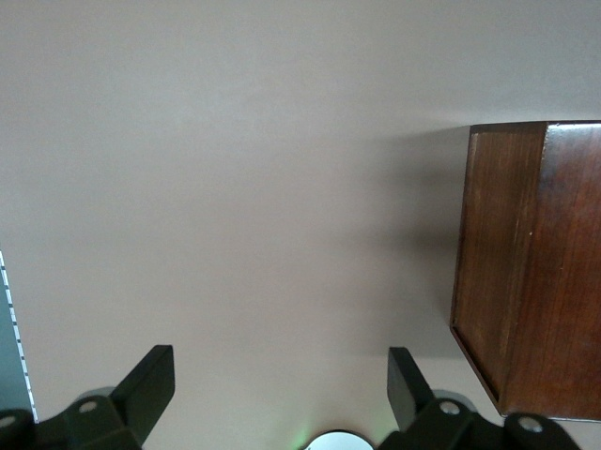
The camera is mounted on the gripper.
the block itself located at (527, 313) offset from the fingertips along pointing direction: 23.4 cm.
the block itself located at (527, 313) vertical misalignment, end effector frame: Down: 5.3 cm.
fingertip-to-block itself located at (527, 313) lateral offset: Right: 25.9 cm.
